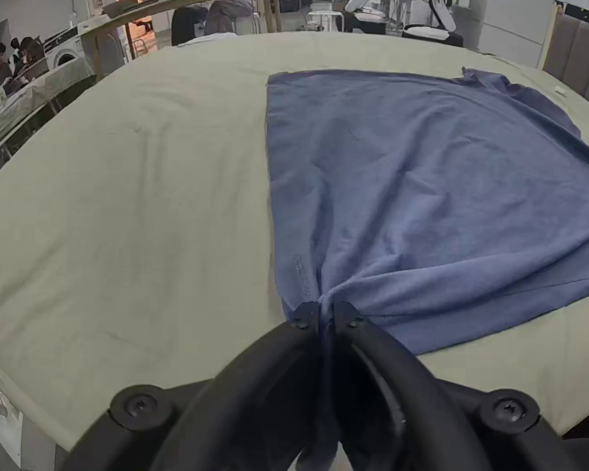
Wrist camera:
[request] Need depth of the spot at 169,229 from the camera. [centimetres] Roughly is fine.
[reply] approximately 21 centimetres
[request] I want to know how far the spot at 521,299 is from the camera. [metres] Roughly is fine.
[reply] approximately 0.13 metres
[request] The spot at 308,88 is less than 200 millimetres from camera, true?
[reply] nope
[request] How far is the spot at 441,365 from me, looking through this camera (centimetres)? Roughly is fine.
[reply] approximately 12 centimetres
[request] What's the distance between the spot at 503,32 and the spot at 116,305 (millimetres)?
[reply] approximately 3708 millimetres
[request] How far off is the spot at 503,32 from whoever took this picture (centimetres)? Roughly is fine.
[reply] approximately 156 centimetres
